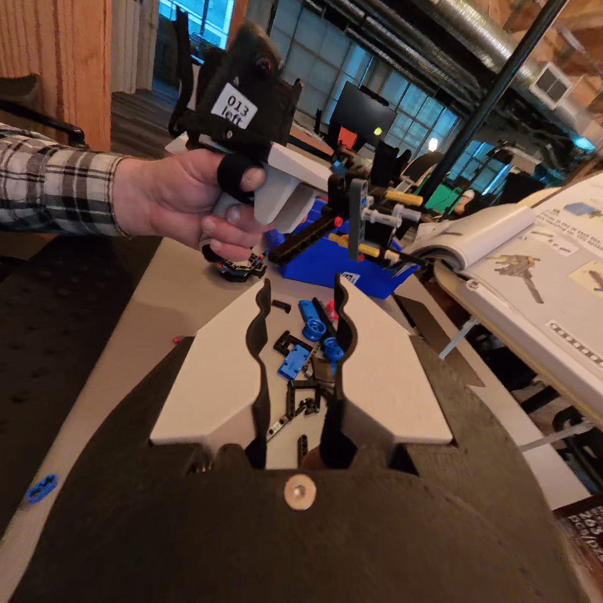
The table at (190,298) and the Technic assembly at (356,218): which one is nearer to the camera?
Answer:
That's the Technic assembly.
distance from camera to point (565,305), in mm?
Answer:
Approximately 287 millimeters.
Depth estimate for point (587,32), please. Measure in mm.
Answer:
3816 millimeters.
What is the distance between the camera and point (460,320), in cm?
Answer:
Around 233.8 centimeters.
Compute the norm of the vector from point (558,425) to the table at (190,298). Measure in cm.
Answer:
Close to 147.7 centimeters.
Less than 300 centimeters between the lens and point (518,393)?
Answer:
yep
